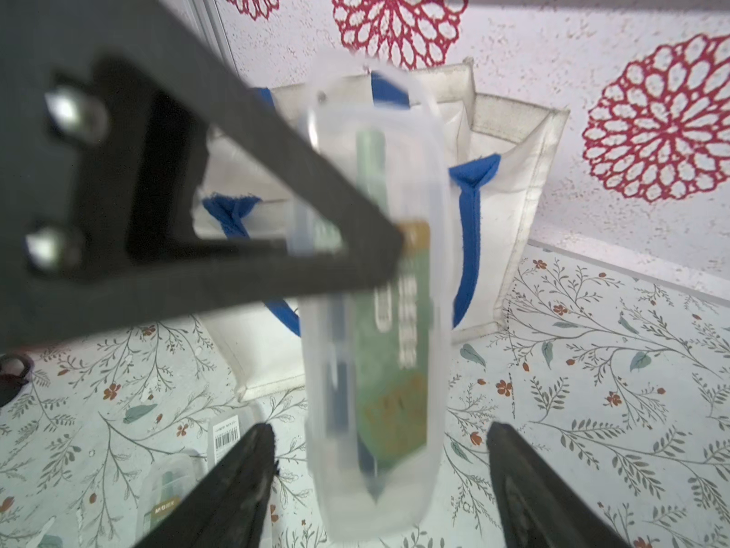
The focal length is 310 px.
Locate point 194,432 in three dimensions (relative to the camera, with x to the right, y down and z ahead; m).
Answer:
(-0.174, 0.152, 0.328)

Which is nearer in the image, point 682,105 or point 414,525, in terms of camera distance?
point 414,525

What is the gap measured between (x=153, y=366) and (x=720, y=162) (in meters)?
0.697

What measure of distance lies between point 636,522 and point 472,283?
22.5 cm

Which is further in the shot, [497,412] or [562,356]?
[562,356]

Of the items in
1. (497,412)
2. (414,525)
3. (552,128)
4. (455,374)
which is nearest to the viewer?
(552,128)

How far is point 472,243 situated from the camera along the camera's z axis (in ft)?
0.761

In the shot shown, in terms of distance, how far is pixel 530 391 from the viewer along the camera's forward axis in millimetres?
317

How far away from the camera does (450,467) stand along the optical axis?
28.1 cm

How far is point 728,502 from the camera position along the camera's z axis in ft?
0.792

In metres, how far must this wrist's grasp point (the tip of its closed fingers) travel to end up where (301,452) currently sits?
0.246

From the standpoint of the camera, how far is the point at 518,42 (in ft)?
1.178

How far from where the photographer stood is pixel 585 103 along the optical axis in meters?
0.360

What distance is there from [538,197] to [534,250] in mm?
220

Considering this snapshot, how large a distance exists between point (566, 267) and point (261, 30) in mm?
632

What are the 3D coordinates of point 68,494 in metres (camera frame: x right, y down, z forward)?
(-0.274, 0.191, 0.304)

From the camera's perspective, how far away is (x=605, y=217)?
1.387 ft

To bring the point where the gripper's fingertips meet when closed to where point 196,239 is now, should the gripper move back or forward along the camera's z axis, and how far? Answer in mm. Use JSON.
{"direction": "back", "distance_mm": 29}

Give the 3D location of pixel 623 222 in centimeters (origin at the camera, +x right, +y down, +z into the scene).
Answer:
(36.8, -6.8, 41.4)

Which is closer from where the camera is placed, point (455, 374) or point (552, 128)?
point (552, 128)

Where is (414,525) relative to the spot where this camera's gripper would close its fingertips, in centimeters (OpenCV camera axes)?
(3.6, 14.7, 16.1)

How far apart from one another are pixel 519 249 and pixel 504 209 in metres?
0.054

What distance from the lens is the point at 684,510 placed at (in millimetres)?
242

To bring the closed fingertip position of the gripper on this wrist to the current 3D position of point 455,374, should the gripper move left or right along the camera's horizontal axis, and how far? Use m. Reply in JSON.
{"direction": "right", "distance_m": 0.095}

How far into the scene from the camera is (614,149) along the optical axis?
0.369 m

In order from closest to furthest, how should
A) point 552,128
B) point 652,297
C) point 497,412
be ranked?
point 552,128
point 497,412
point 652,297

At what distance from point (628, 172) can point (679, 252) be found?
13.2 centimetres
